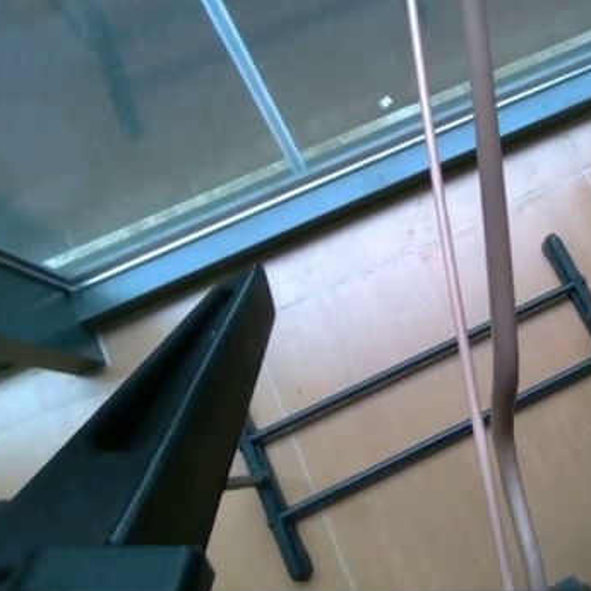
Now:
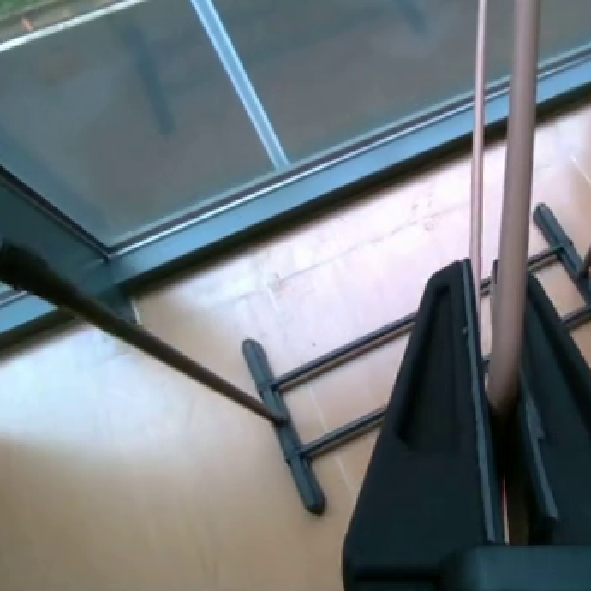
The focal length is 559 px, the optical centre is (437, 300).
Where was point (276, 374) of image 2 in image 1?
[259, 426]
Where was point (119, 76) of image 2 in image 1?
[61, 109]
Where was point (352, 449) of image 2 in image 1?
[339, 510]
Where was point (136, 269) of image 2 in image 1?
[104, 304]
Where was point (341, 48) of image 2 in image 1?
[326, 65]
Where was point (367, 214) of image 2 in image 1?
[359, 240]
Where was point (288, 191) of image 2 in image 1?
[272, 214]
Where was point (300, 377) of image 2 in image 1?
[285, 430]
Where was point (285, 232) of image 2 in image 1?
[268, 259]
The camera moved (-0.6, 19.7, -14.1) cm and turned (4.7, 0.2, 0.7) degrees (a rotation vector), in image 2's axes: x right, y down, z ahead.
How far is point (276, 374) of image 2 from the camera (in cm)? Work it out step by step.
In image 1: (259, 426)
Lens distortion: small
Corrected for the turn = (259, 426) rotated by (-4.7, -0.2, -0.7) degrees = (255, 478)
Parallax in y = 478 − 374 = 104 px
Pixels from centre = 478 − 300 = 178 px
Depth = (focal length × move down − pixels from centre × move ahead) / parallax = (559 × 19.7 − 178 × (-14.1)) / 104 = (11012.3 − (-2509.8)) / 104 = 13522.1 / 104 = 130.0 cm
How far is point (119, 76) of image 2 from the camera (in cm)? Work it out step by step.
In image 1: (61, 109)
Lens distortion: small
Corrected for the turn = (61, 109) rotated by (-4.7, -0.2, -0.7) degrees = (65, 163)
Parallax in y = 163 − 76 = 87 px
Pixels from centre = 163 − 300 = -137 px
Depth = (focal length × move down − pixels from centre × move ahead) / parallax = (559 × 19.7 − (-137) × (-14.1)) / 87 = (11012.3 − 1931.7) / 87 = 9080.6 / 87 = 104.4 cm
